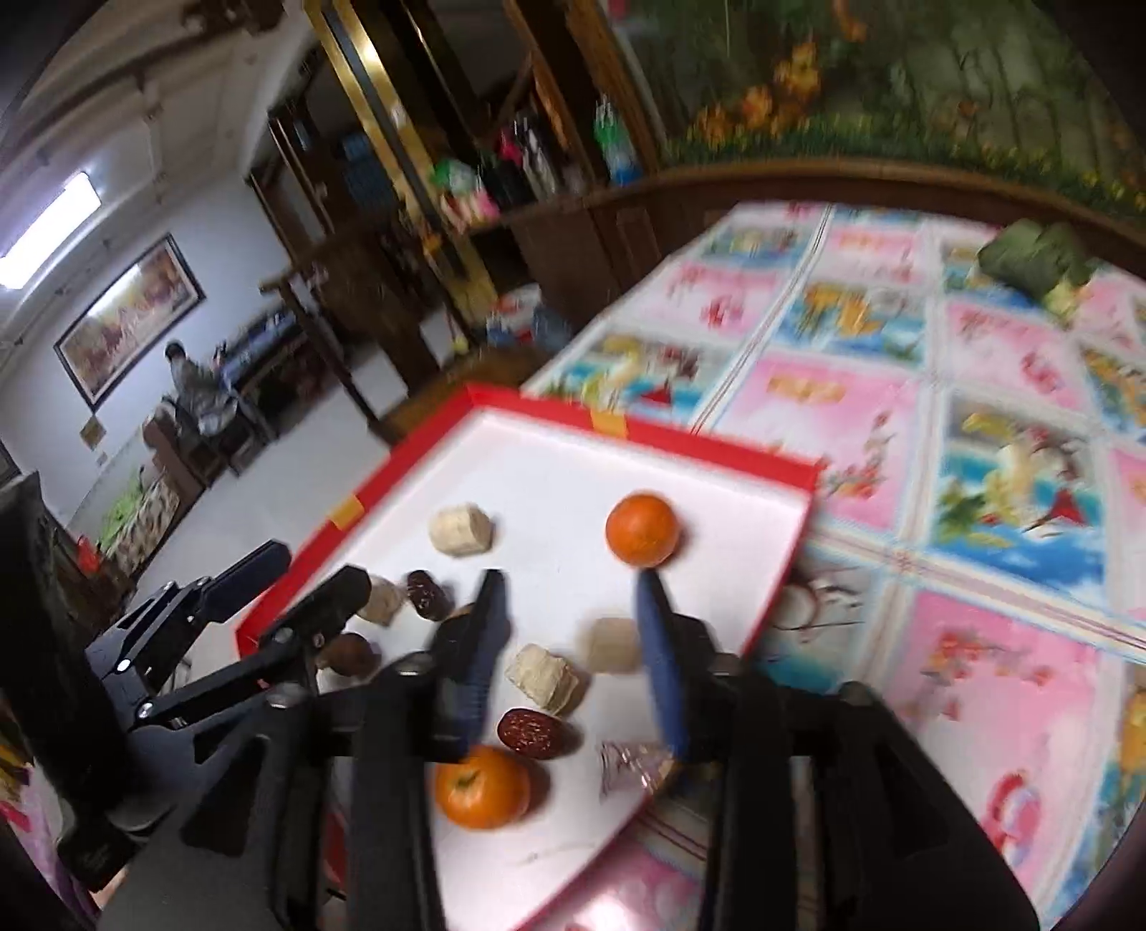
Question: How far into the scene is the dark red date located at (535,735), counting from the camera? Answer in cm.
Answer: 14.2 centimetres

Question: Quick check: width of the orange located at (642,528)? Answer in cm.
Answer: 3.2 centimetres

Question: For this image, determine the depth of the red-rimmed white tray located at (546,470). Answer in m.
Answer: 0.273 metres

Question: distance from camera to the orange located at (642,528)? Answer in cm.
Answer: 18.3 centimetres

